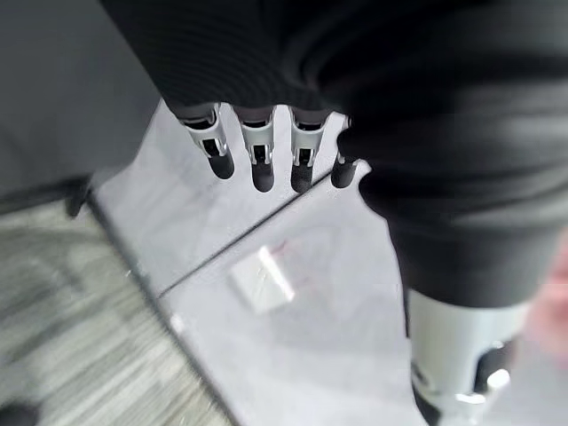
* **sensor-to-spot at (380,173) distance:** 7.1 centimeters
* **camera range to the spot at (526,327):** 24.8 centimeters
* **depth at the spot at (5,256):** 49.6 centimeters
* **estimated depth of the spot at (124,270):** 62.1 centimeters
